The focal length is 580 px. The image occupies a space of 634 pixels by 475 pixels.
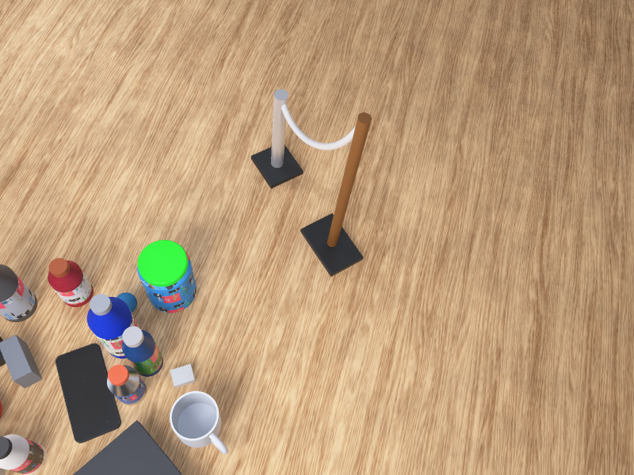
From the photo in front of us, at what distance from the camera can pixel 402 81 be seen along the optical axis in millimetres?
1390

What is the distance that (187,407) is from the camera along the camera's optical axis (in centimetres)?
99.6

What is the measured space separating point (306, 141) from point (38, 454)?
0.67 meters

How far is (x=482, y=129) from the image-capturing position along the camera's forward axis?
1.34 m

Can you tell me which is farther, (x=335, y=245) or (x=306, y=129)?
(x=306, y=129)

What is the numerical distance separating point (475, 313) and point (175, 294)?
570mm

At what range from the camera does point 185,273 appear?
0.98m

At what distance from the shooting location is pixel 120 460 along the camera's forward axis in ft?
2.97

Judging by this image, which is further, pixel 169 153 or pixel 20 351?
pixel 169 153

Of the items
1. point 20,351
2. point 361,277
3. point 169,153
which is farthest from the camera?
point 169,153

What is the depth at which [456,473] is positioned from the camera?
39.05 inches

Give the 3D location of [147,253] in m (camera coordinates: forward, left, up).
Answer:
(0.975, 0.285, -0.027)

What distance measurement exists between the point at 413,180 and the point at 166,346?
0.62 metres

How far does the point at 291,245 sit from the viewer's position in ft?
3.81

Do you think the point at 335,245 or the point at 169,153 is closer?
the point at 335,245

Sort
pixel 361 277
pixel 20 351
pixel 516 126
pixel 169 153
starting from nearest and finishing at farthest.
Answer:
pixel 20 351, pixel 361 277, pixel 169 153, pixel 516 126

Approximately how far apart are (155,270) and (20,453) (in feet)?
1.08

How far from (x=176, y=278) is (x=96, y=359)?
0.714 ft

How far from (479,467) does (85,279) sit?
76.3cm

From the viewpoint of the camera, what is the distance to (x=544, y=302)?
1.16 meters

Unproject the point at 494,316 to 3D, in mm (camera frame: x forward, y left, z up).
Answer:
(1132, -346, -154)

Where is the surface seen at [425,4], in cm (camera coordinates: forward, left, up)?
(152.1, -28.6, 61.2)

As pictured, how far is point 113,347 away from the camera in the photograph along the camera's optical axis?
964 mm
